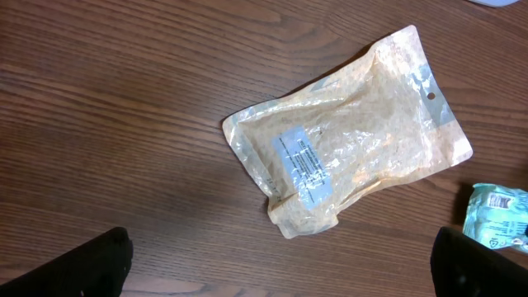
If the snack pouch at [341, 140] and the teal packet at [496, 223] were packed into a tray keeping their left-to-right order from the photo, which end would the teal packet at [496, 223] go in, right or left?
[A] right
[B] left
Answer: A
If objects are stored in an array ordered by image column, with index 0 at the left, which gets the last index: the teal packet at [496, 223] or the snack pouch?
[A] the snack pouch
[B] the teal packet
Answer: B
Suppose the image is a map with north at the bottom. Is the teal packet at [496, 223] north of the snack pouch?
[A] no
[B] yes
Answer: B
